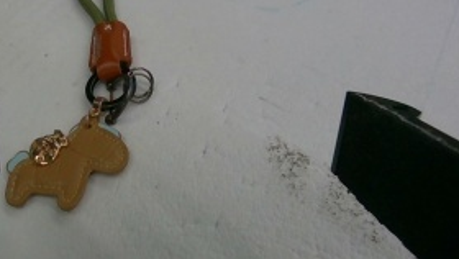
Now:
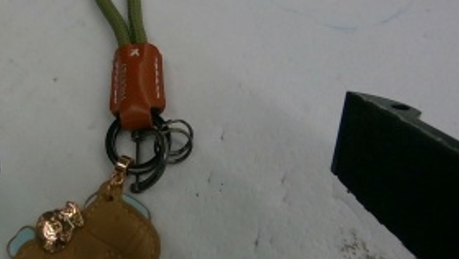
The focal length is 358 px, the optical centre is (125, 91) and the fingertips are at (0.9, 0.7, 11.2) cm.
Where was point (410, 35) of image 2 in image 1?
[318, 10]
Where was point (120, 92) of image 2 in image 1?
[96, 54]
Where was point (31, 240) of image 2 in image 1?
[26, 159]
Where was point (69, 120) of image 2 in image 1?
[57, 81]
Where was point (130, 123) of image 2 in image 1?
[104, 75]
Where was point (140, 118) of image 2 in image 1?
[112, 70]
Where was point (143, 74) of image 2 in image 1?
[114, 42]
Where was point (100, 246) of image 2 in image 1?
[81, 159]
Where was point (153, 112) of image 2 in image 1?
[121, 65]
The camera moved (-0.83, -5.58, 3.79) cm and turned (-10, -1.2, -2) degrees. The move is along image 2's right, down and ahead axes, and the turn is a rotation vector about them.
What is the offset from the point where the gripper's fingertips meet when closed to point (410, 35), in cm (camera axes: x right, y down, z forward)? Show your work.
In image 1: (318, 10)
Lens distortion: small
Without the rotation = (318, 10) rotated by (10, 1.2, 2) degrees = (343, -53)
Shift in y = -53 - 35 = -88 px
Pixels from centre = -53 - 91 = -144 px
Depth = (focal length × move down - pixels from centre × move ahead) / shift = (358 × (-5.58) - (-144) × 3.79) / (-88) = (-1997.64 - (-545.76)) / (-88) = -1451.88 / (-88) = 16.5 cm
Right of the camera ≈ 13.3 cm
Down from the camera ≈ -2.6 cm
Offset = (right, down, depth) - fingertips = (13.3, -2.6, 16.5) - (0.9, 0.7, 11.2) = (12.4, -3.3, 5.3) cm
Between the fingers? no
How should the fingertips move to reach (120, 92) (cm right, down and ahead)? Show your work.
In image 1: (96, 54)
Lens distortion: small
Without the rotation = (96, 54) rotated by (10, 1.2, 2) degrees = (105, -12)
Shift in y = -12 - 92 = -104 px
Pixels from centre = -12 - 91 = -103 px
Depth = (focal length × move down - pixels from centre × move ahead) / shift = (358 × (-5.58) - (-103) × 3.79) / (-104) = (-1997.64 - (-390.37)) / (-104) = -1607.27 / (-104) = 15.5 cm
Right of the camera = (x - centre x) × depth / focal length = (120 - 125) × 15.5 / 358 = -0.2 cm
Down from the camera = (y - centre y) × depth / focal length = (92 - 91) × 15.5 / 358 = 0.0 cm
Offset = (right, down, depth) - fingertips = (-0.2, 0.0, 15.5) - (0.9, 0.7, 11.2) = (-1.1, -0.7, 4.3) cm
Between the fingers? no
